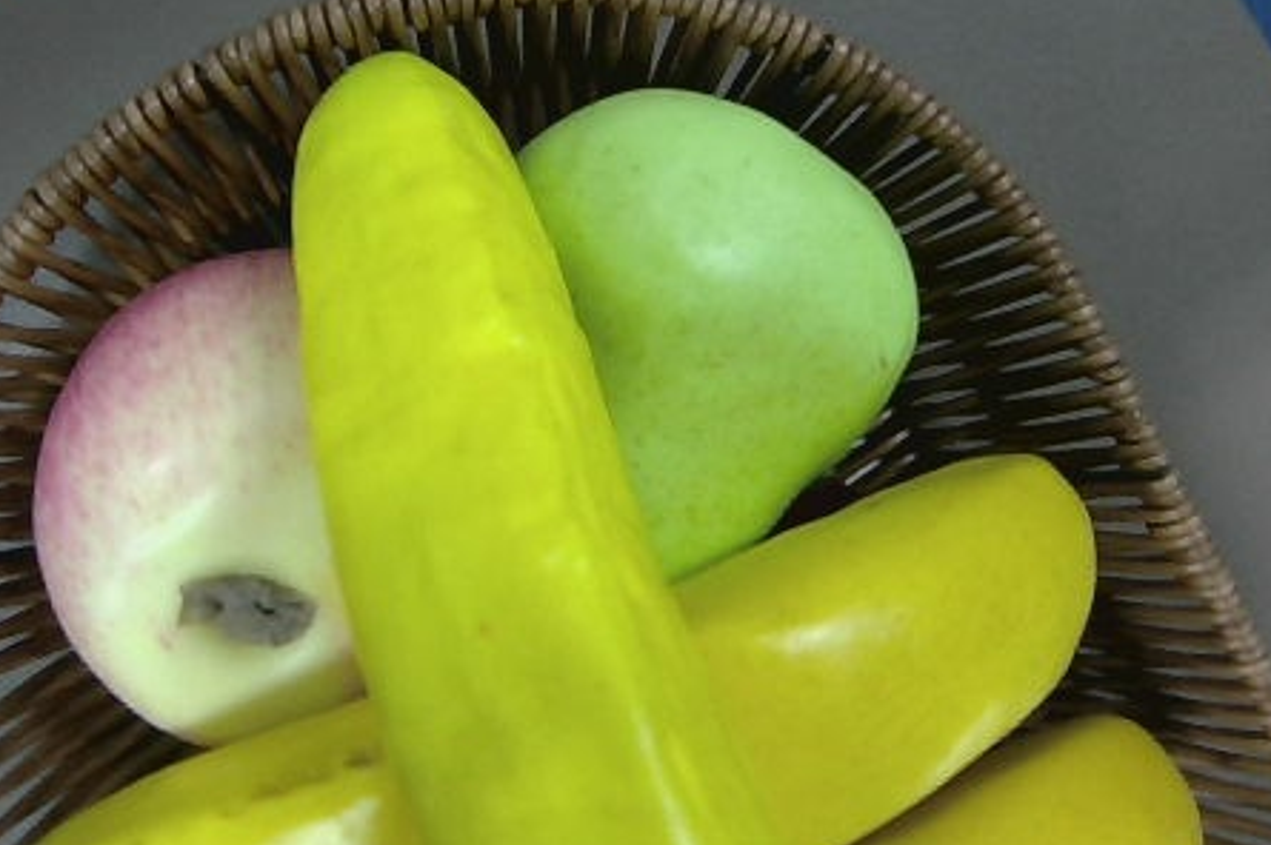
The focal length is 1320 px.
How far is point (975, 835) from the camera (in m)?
0.201
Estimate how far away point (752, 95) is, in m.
0.245
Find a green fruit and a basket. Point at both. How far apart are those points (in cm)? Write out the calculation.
Green fruit: at (738, 278), depth: about 20.3 cm
Basket: at (15, 740), depth: about 23.6 cm
Offset across the image: about 15.0 cm
Depth offset = 23.6 - 20.3 = 3.3 cm
Distance = sqrt(offset across the image^2 + depth offset^2) = sqrt(15.0^2 + 3.3^2) = 15.4 cm
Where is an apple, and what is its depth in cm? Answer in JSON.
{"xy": [187, 563], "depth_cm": 19.7}
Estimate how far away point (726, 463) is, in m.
0.207
